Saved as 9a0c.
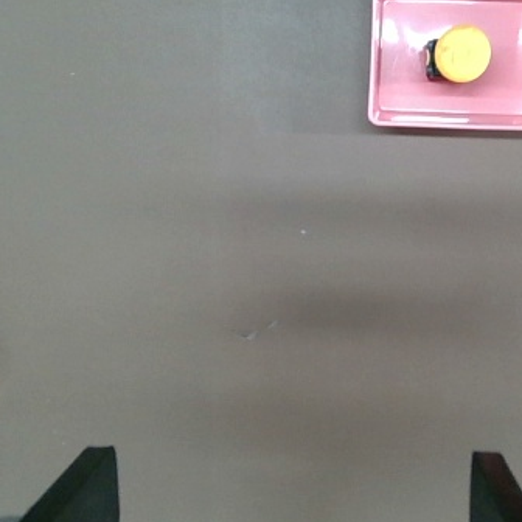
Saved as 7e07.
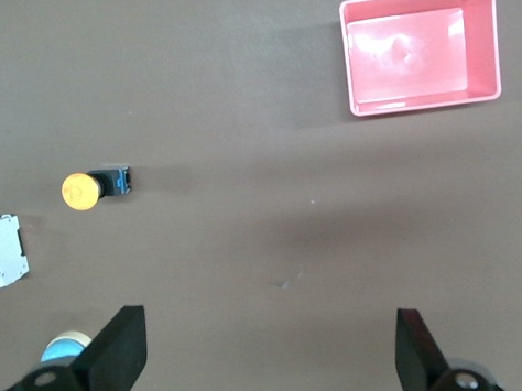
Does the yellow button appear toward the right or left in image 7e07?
Left
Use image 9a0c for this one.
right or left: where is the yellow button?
Right
